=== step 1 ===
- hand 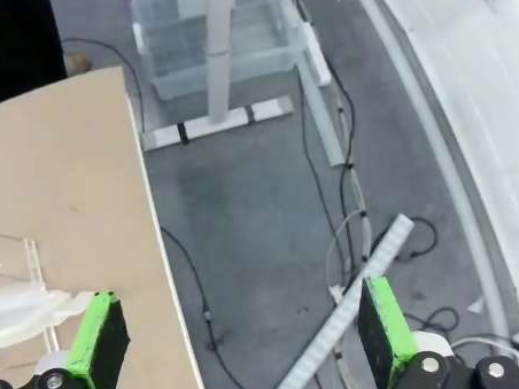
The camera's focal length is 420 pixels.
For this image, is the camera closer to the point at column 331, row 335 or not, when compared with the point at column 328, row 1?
Yes
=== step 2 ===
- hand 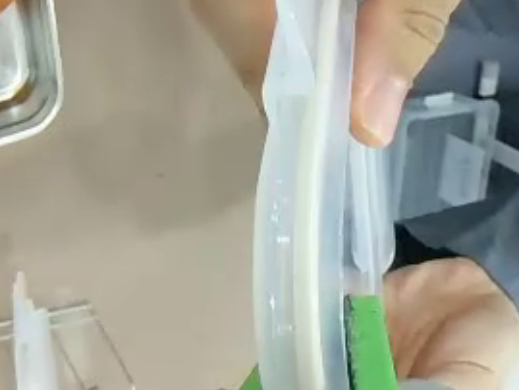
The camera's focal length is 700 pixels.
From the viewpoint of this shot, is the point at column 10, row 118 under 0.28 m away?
No
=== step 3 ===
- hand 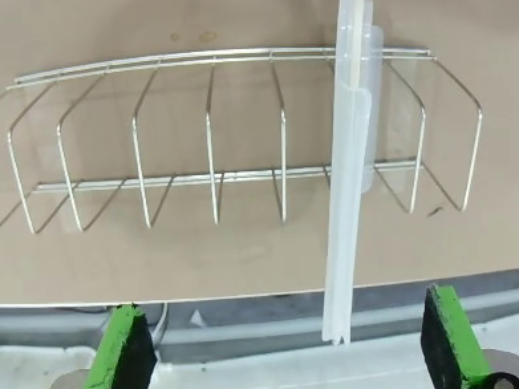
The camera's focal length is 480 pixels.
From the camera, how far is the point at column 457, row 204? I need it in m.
0.36 m
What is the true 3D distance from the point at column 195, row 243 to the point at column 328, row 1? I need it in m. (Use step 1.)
1.18 m
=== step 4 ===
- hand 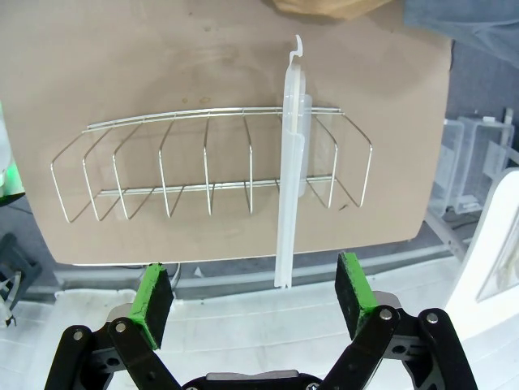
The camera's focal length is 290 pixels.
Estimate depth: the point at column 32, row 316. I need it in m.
1.51 m
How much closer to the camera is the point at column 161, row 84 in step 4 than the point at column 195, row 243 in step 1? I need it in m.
1.10 m
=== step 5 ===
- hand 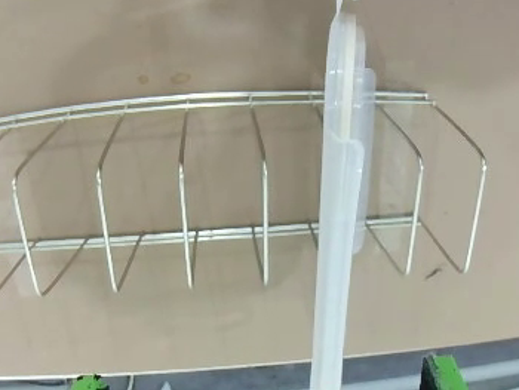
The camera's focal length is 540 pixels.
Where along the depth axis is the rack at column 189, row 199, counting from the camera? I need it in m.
0.35 m
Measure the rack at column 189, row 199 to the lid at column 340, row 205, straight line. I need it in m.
0.17 m
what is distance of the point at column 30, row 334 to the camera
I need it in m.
0.38 m
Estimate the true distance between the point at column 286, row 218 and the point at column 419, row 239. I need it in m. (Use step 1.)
0.49 m
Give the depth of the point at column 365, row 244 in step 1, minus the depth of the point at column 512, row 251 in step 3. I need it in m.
1.04 m
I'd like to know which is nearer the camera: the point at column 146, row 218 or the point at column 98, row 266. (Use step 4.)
The point at column 146, row 218
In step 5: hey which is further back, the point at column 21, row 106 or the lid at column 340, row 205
The point at column 21, row 106
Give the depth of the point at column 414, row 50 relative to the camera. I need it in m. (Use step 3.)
0.31 m
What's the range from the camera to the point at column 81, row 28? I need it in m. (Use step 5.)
0.31 m
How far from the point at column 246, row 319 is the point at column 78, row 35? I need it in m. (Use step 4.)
1.50 m
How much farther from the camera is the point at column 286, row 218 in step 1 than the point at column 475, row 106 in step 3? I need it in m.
1.11 m
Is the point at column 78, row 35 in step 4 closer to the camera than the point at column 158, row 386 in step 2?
Yes
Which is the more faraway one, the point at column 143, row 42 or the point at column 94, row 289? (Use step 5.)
The point at column 94, row 289
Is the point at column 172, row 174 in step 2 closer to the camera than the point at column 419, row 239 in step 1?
Yes
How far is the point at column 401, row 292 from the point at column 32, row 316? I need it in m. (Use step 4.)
2.47 m
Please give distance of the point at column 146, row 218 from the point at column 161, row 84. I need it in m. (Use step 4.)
0.17 m
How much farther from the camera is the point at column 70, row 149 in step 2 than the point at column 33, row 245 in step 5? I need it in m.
0.13 m
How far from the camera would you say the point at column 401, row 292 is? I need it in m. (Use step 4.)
1.58 m
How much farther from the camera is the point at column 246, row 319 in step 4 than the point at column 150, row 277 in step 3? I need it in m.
1.10 m
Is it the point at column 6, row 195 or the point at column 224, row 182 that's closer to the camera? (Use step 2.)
The point at column 6, row 195
